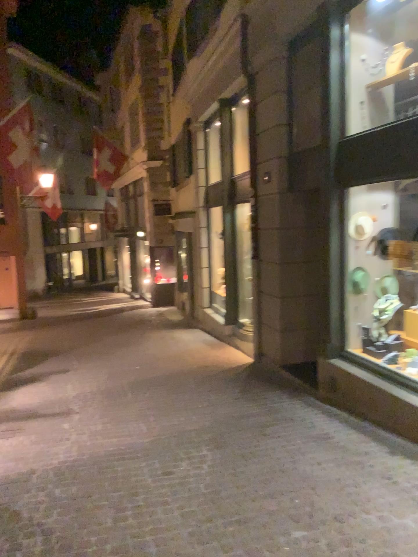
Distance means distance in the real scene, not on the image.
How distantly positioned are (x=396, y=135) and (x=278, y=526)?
3324mm

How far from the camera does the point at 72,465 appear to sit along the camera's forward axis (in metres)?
3.77

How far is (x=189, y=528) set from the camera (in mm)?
2840

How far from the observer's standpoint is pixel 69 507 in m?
3.12

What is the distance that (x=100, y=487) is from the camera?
3383 millimetres

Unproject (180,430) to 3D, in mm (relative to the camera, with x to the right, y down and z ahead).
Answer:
(-260, 1506, 4414)

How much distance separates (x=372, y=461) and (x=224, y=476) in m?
1.14

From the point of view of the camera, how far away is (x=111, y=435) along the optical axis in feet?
14.3

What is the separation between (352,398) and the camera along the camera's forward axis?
469cm

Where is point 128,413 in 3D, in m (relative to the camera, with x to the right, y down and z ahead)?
(-0.84, 1.50, 4.93)

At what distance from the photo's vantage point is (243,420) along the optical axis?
15.1 feet

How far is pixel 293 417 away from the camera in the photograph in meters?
4.60

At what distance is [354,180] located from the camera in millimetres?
4676

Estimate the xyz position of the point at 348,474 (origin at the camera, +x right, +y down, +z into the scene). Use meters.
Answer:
(1.01, 1.46, 3.36)
